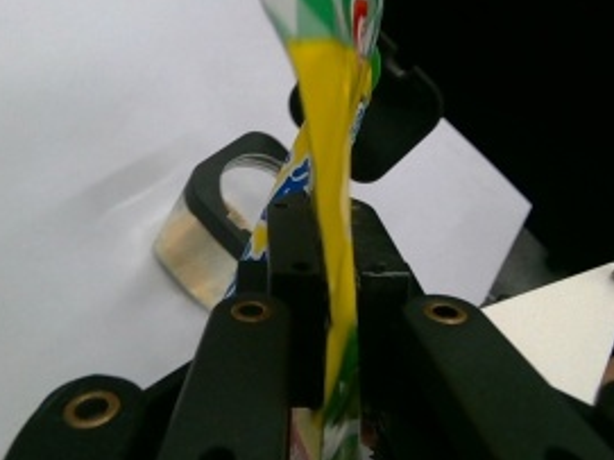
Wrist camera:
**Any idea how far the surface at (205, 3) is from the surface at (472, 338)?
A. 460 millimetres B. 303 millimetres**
A. 460 millimetres

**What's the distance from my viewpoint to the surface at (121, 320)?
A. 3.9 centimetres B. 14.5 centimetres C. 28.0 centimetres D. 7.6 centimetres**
C. 28.0 centimetres

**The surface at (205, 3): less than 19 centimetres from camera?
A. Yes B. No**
B. No

